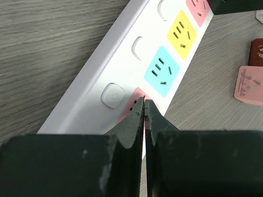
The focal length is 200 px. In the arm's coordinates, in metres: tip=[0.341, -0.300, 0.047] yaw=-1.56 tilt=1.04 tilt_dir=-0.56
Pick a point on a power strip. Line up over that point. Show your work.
Power strip: pixel (154, 43)
Going straight down, the gripper lands at: (119, 97)
Error right in the image ≈ 0.012 m
Error up in the image ≈ 0.046 m
Image right, in the arm's axes = (cos(yaw), sin(yaw)) = (cos(-1.56), sin(-1.56)) = (0.011, -1.000)
Image up, in the arm's axes = (-sin(yaw), cos(yaw)) = (1.000, 0.011)
Move = error right · image right + error up · image up = 0.012 · (0.011, -1.000) + 0.046 · (1.000, 0.011) = (0.046, -0.011) m
Goal = tip + move = (0.341, -0.300) + (0.046, -0.011) = (0.387, -0.311) m
Length of the move = √(0.046² + (-0.011)²) = 0.047 m
Lined up already (within 0.02 m)? 0.047 ≥ 0.02, so no
